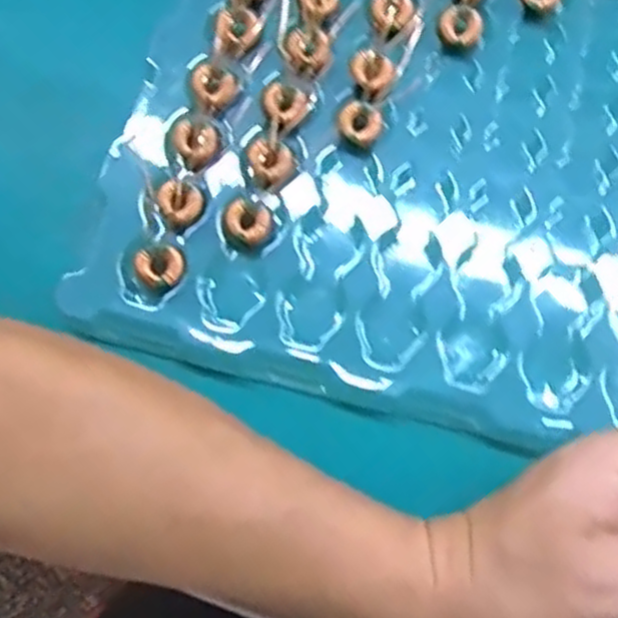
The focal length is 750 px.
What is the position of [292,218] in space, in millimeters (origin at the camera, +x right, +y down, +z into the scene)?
(-7, -43, 351)

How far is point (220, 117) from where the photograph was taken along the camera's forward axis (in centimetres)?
36.0

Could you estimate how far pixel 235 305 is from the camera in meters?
0.35

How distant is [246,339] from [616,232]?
0.601 feet

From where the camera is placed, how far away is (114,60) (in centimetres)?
67.5

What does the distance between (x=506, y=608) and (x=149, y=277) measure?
0.656 feet

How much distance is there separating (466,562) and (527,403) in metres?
0.08

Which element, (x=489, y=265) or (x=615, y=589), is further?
(x=489, y=265)

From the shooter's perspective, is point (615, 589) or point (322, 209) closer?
point (615, 589)

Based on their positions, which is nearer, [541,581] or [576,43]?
[541,581]

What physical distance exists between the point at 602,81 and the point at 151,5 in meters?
0.43

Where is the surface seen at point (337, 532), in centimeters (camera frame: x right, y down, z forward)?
(1.0, 8.0, 27.7)

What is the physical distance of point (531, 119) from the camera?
14.39 inches

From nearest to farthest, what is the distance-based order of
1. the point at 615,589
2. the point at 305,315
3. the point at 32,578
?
the point at 615,589 → the point at 305,315 → the point at 32,578

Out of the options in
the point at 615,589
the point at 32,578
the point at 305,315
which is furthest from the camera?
the point at 32,578

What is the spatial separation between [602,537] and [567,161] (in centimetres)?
18.7

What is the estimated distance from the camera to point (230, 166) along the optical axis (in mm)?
355

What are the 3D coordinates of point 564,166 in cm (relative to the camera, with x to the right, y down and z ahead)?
(12.8, -7.1, 36.0)

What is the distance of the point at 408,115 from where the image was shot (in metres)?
0.36

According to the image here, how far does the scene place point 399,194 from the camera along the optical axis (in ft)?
1.18

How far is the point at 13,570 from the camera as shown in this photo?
3.327 feet

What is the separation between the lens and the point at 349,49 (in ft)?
1.19
